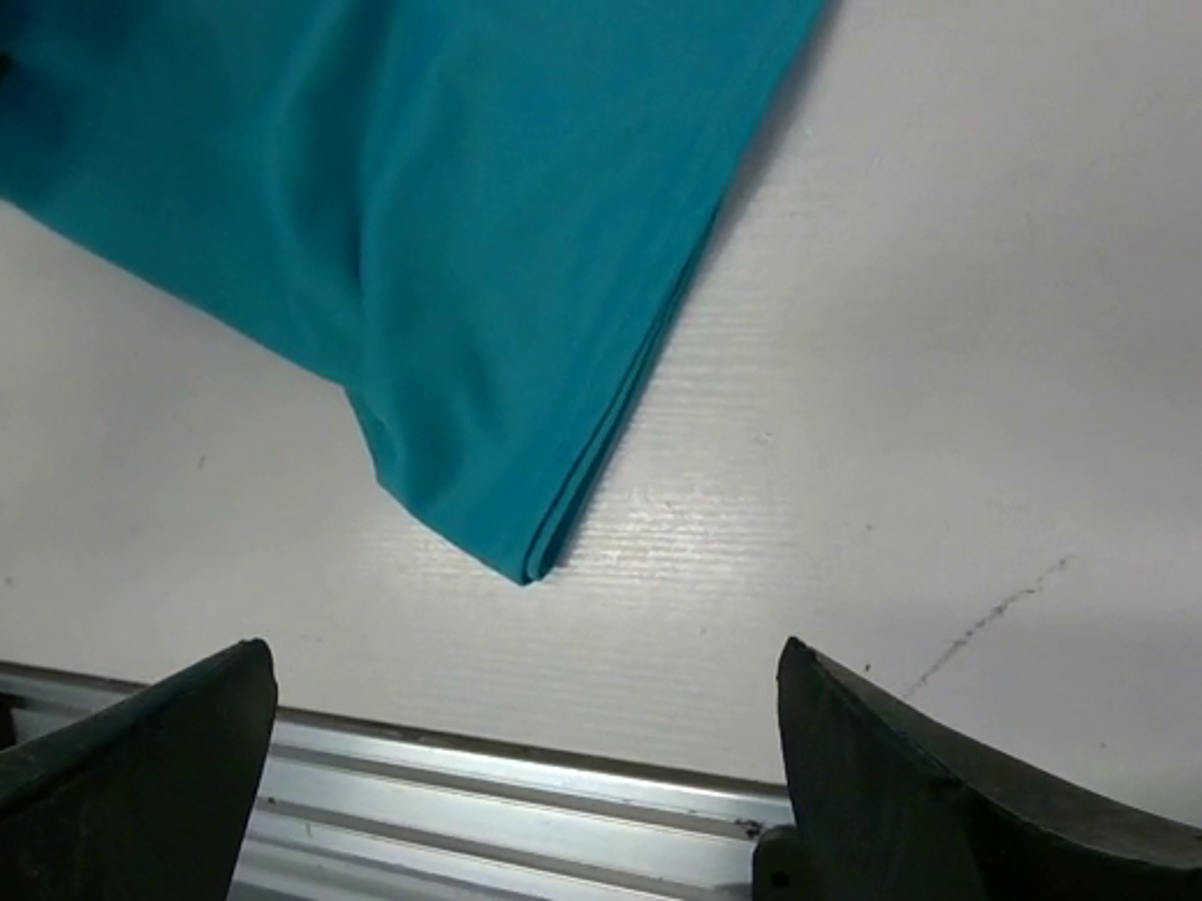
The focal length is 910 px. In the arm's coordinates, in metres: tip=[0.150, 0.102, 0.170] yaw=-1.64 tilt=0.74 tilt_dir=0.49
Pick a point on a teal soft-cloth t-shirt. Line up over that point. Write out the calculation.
Teal soft-cloth t-shirt: at (450, 202)
Spot straight below the gripper: (765, 490)
Gap right in the image ~ -0.111 m
Gap up in the image ~ 0.091 m
Image right, in the arm's axes = (cos(yaw), sin(yaw)) = (cos(-1.64), sin(-1.64)) = (-0.069, -0.998)
Image up, in the arm's axes = (-sin(yaw), cos(yaw)) = (0.998, -0.069)
Move = gap right * image right + gap up * image up = -0.111 * (-0.069, -0.998) + 0.091 * (0.998, -0.069) = (0.098, 0.104) m
Goal = tip + move = (0.150, 0.102) + (0.098, 0.104) = (0.248, 0.206) m
Distance to move = sqrt(0.098**2 + 0.104**2) = 0.143 m
Lined up before the move (within 0.02 m)? 0.143 >= 0.02, so no
